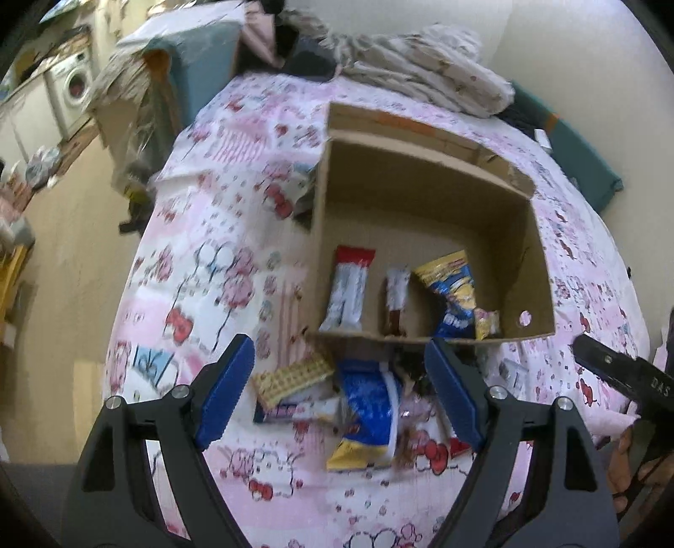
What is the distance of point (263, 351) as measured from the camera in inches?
9.45

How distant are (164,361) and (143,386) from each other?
38mm

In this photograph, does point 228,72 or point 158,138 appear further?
point 228,72

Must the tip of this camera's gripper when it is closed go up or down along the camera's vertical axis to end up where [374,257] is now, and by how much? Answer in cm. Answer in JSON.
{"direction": "up", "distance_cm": 5.0}

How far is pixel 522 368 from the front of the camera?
273mm

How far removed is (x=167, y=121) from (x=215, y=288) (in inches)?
14.03

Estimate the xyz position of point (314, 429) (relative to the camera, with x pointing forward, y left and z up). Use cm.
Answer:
(21.0, 2.3, -14.8)

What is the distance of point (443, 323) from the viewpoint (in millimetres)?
269

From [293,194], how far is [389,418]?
30.7cm

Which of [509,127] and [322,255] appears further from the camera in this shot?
[509,127]

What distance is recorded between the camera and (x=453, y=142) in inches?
15.46

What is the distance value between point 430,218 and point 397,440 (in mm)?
284

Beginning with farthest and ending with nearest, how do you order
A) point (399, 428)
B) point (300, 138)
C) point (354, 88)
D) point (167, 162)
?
1. point (354, 88)
2. point (300, 138)
3. point (167, 162)
4. point (399, 428)

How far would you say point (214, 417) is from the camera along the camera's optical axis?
68mm

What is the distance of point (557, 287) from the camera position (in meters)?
0.362

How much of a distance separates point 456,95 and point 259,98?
2.492 ft

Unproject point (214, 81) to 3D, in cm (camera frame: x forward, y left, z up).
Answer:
(45.4, 30.3, 46.0)

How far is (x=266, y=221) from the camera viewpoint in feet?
1.082

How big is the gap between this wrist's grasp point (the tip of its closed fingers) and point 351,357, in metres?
0.122

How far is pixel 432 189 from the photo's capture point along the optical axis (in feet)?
0.944

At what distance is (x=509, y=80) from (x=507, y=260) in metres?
1.531

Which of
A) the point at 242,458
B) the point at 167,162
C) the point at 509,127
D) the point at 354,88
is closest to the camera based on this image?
the point at 242,458

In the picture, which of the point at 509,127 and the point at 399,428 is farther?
the point at 509,127

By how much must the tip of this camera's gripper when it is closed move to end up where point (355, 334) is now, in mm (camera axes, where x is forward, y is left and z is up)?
(47, -12, -10)

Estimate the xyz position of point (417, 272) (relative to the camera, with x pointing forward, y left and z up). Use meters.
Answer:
(0.297, -0.093, -0.002)

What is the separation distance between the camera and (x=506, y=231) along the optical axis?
1.055ft

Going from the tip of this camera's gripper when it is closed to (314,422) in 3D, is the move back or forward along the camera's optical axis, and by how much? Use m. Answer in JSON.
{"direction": "forward", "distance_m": 0.083}
